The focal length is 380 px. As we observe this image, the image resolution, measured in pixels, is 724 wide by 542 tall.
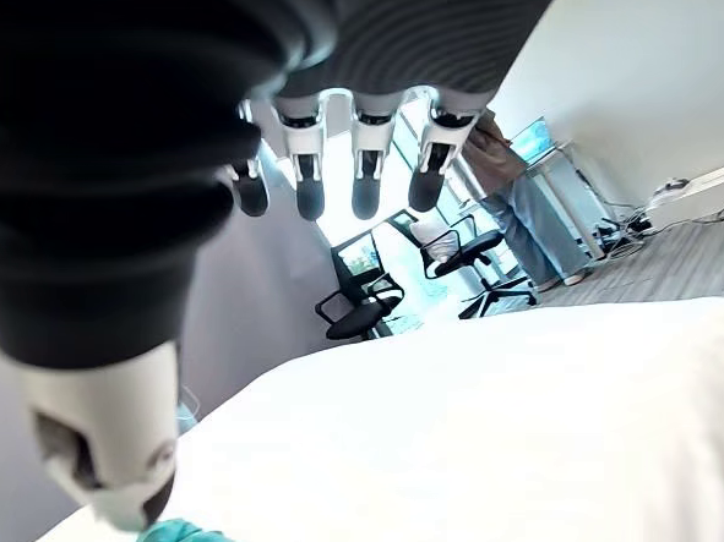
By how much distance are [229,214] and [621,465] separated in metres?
0.19

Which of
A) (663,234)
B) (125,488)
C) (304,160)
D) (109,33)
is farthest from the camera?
(663,234)

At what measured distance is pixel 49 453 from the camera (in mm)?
67

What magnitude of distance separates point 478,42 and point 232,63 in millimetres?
53

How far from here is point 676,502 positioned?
0.14 m

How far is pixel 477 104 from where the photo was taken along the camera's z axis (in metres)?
0.11

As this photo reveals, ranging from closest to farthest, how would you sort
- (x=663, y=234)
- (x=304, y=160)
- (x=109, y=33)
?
(x=109, y=33), (x=304, y=160), (x=663, y=234)

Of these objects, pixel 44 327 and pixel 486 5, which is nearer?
pixel 44 327

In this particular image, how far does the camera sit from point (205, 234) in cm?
6.2

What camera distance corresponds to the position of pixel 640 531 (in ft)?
0.44

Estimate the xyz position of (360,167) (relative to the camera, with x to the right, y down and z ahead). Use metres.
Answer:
(-0.001, -0.048, 0.181)

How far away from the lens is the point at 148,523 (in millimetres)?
84

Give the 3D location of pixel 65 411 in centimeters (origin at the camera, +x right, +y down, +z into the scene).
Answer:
(-5.0, 2.4, 6.3)

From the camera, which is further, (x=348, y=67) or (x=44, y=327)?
(x=348, y=67)

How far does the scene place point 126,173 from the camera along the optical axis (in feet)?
0.16

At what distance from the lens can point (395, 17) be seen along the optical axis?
74mm

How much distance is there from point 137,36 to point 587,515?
202 mm

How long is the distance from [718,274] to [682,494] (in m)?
1.64

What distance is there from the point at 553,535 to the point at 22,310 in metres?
0.19

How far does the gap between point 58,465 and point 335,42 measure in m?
0.09

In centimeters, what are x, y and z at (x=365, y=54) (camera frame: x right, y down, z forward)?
(0.1, -4.3, 8.0)

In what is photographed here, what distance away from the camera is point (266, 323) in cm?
192.0

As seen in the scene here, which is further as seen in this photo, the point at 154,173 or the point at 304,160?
the point at 304,160
